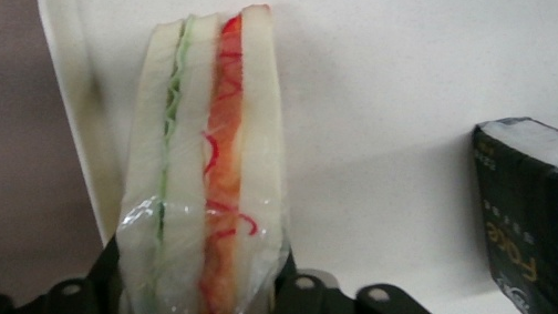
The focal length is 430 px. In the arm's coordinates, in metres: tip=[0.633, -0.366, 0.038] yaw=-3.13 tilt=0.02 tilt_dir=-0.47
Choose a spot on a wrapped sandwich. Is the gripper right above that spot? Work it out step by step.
Wrapped sandwich: at (202, 201)
Spot straight below the gripper: (225, 243)
Error right in the image ~ -0.003 m
Error up in the image ~ 0.032 m
Image right, in the arm's axes = (cos(yaw), sin(yaw)) = (cos(-3.13), sin(-3.13)) = (-1.000, -0.012)
Image up, in the arm's axes = (-sin(yaw), cos(yaw)) = (0.012, -1.000)
Move = error right * image right + error up * image up = -0.003 * (-1.000, -0.012) + 0.032 * (0.012, -1.000) = (0.003, -0.032) m
Goal = tip + move = (0.633, -0.366) + (0.003, -0.032) = (0.636, -0.398) m
Distance to move = sqrt(0.003**2 + (-0.032)**2) = 0.032 m
Lined up (within 0.02 m)? 0.032 >= 0.02, so no
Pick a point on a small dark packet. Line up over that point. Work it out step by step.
Small dark packet: at (545, 234)
Spot straight below the gripper: (225, 243)
Error right in the image ~ 0.109 m
Error up in the image ~ 0.011 m
Image right, in the arm's axes = (cos(yaw), sin(yaw)) = (cos(-3.13), sin(-3.13)) = (-1.000, -0.012)
Image up, in the arm's axes = (-sin(yaw), cos(yaw)) = (0.012, -1.000)
Move = error right * image right + error up * image up = 0.109 * (-1.000, -0.012) + 0.011 * (0.012, -1.000) = (-0.109, -0.012) m
Goal = tip + move = (0.633, -0.366) + (-0.109, -0.012) = (0.524, -0.378) m
Distance to move = sqrt((-0.109)**2 + (-0.012)**2) = 0.110 m
Lined up before moving (within 0.02 m)? 0.110 >= 0.02, so no
